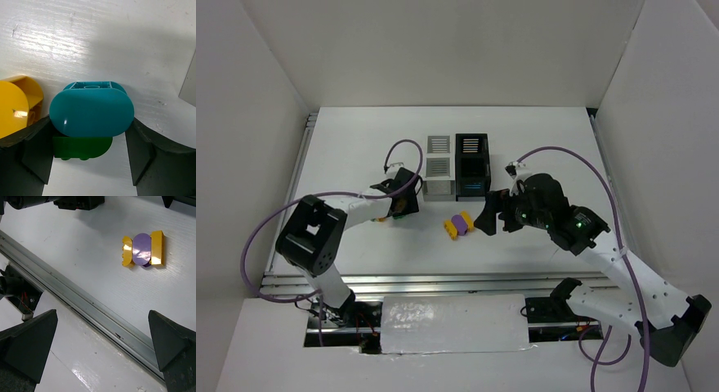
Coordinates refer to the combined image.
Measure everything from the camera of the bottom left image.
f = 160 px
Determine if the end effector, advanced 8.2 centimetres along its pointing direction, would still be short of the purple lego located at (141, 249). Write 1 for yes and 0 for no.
1
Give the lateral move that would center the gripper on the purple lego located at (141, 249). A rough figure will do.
7 centimetres right or so.
